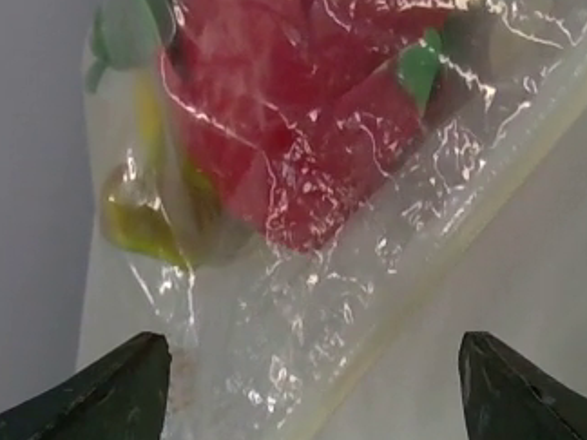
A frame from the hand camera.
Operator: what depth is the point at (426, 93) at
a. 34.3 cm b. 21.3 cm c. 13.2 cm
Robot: b
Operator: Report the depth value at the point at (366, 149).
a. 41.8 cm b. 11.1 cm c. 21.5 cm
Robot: c
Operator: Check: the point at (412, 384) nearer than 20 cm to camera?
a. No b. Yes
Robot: a
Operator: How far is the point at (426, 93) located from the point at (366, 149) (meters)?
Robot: 0.024 m
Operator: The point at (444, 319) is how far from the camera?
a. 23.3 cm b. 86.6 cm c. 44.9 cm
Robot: a
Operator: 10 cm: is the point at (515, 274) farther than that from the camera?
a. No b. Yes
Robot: b
